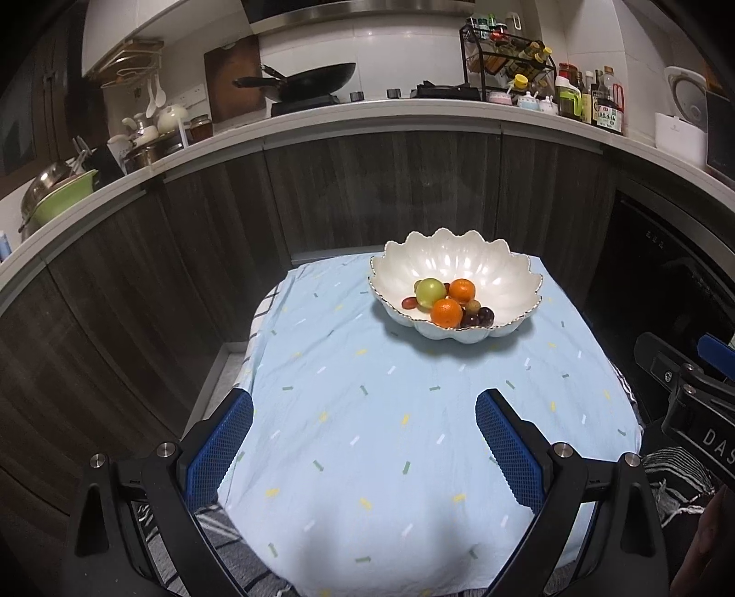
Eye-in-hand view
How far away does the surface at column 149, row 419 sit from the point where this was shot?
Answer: The depth is 22.7 inches.
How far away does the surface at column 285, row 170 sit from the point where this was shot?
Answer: The depth is 24.7 inches.
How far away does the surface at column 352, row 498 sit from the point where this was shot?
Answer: The depth is 9.6 inches.
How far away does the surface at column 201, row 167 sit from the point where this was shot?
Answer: The depth is 23.7 inches.
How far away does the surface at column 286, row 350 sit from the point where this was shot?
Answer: The depth is 16.4 inches.
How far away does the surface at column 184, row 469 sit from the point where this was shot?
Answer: The depth is 2.3 inches.
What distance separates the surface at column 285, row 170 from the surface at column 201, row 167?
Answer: It comes to 9.8 inches.
